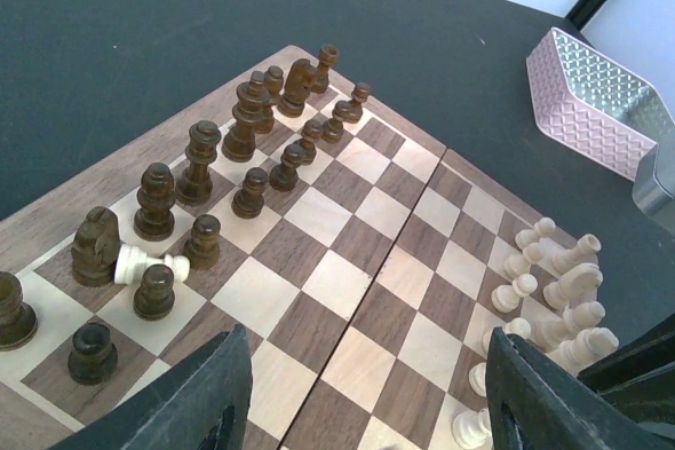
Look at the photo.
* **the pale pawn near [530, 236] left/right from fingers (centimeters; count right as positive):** +10.6
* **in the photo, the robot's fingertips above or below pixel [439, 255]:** below
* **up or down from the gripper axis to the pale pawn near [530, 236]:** down
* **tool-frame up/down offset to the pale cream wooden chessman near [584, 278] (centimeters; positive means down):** +8.5
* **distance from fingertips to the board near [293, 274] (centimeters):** 13.0
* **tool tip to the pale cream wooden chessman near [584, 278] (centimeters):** 21.4
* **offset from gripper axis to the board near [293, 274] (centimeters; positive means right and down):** -3.9, +5.6
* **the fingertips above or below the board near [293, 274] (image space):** below
